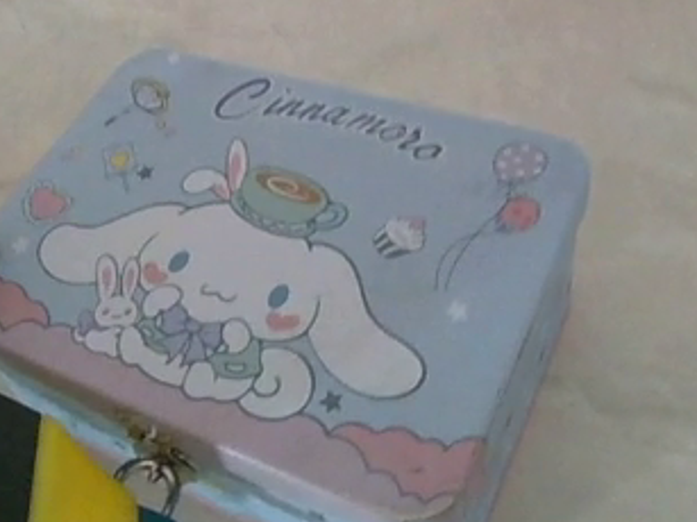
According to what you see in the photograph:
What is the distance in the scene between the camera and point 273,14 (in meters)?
0.452

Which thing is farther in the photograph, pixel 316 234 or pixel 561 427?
pixel 561 427

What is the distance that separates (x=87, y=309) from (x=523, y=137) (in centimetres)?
14.2

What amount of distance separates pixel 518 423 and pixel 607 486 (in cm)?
3.8

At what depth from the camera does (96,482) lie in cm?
23.5

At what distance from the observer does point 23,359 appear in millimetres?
255

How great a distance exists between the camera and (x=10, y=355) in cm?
25.7

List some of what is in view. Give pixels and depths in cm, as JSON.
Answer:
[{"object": "latch", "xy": [157, 468], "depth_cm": 25.9}, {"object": "tin box", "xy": [289, 284], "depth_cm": 25.6}]

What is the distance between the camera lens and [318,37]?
1.435ft

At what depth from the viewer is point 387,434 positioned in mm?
226

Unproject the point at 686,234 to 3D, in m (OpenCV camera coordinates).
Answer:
(0.125, -0.010, 0.341)

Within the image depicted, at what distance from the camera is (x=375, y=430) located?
227 mm

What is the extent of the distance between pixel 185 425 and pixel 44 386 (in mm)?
61

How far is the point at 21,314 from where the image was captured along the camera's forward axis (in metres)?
0.262

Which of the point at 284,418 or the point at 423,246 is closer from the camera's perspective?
the point at 284,418

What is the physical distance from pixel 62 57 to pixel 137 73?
6.20 inches

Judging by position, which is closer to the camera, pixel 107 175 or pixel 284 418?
pixel 284 418

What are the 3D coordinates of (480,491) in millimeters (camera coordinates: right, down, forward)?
(34, 59, 242)
